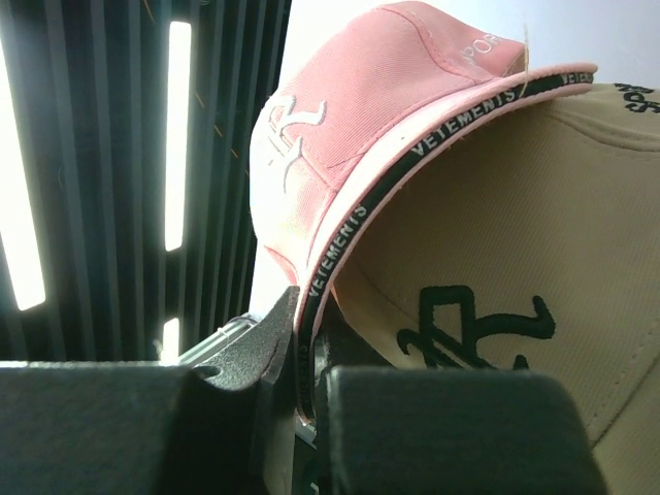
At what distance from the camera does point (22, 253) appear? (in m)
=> 1.67
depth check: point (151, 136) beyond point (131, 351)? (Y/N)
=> N.
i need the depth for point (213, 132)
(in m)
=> 2.29
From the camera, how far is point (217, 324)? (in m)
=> 3.16
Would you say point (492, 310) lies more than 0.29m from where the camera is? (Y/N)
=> N.
